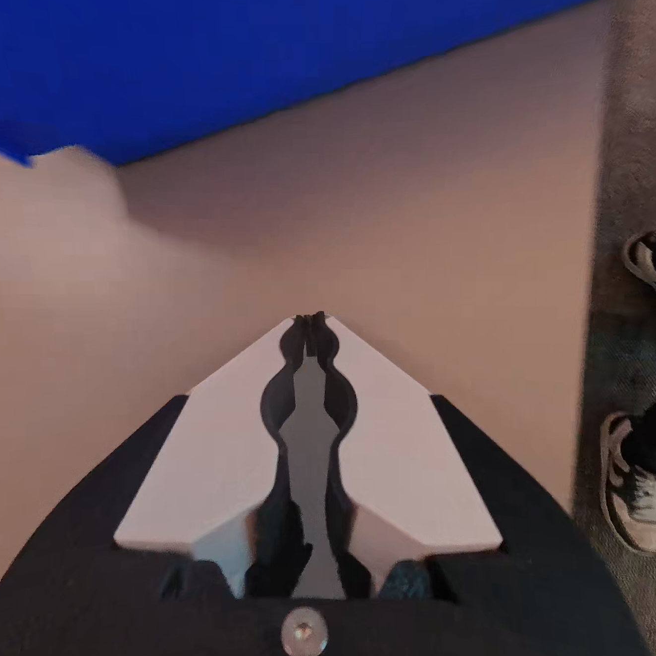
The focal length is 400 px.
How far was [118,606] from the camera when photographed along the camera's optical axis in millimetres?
51

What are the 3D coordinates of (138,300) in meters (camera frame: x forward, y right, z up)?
(0.169, -0.081, 0.010)

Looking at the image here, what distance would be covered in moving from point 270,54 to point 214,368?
0.367ft

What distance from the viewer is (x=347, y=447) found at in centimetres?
7.9

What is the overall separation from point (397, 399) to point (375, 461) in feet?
0.067

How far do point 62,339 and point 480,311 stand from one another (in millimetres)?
177

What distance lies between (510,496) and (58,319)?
0.603 feet

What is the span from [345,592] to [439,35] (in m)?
0.213

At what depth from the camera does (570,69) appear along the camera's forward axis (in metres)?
0.166

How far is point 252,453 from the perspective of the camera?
77 mm

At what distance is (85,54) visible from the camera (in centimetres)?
10.8

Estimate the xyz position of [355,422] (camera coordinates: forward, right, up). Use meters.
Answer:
(0.086, 0.006, -0.022)

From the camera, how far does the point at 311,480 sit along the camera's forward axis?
0.521 feet

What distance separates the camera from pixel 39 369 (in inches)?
6.66

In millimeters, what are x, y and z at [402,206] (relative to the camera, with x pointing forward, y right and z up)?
(166, 30, 47)

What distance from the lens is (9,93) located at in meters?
0.112

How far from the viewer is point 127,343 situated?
0.168 metres
